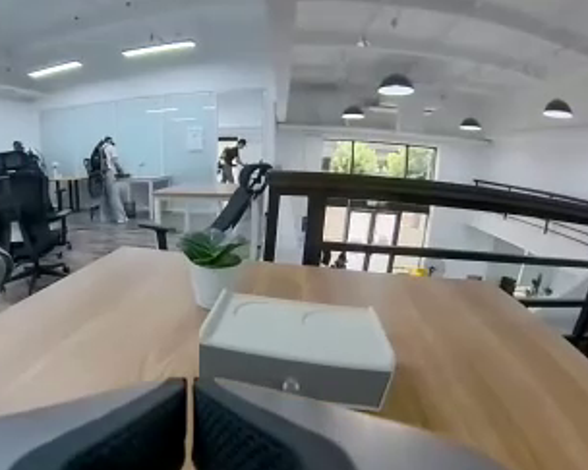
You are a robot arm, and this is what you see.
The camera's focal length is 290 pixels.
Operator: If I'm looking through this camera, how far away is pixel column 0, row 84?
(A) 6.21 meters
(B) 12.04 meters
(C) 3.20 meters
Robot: C
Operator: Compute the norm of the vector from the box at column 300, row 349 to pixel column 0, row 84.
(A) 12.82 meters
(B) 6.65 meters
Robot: B
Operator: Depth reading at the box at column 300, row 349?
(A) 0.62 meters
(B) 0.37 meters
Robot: B
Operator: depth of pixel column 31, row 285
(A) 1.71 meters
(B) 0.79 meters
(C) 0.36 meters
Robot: A
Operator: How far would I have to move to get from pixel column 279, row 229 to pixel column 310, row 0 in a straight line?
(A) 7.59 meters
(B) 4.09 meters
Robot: B
